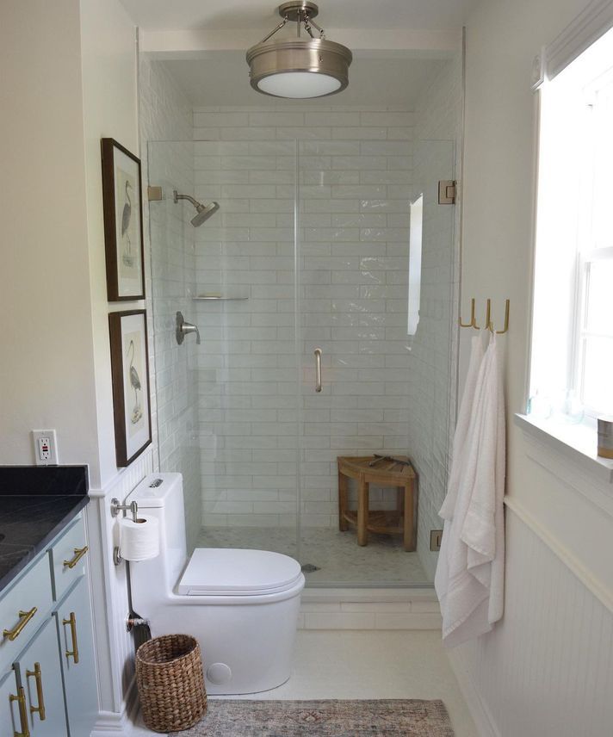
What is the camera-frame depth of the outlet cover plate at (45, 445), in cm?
203.5
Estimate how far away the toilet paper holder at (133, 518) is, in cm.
218.0
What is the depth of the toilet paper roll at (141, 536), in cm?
215.4
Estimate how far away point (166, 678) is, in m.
2.176
